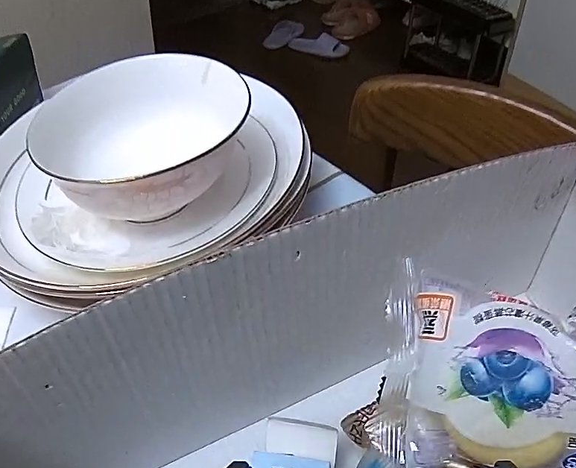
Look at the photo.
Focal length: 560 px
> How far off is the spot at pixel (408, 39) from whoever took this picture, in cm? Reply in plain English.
The depth of the spot at pixel (408, 39) is 205.9 centimeters.
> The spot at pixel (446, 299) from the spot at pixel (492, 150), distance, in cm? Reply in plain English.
The straight-line distance between the spot at pixel (446, 299) and the spot at pixel (492, 150) is 26.3 centimeters.
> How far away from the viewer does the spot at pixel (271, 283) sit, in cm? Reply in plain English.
The spot at pixel (271, 283) is at a depth of 18.8 centimeters.
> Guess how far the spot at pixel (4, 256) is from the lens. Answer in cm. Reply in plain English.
The camera is separated from the spot at pixel (4, 256) by 25.8 centimeters.
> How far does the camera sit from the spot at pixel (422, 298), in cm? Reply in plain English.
As far as I can tell, the spot at pixel (422, 298) is 20.1 centimeters from the camera.
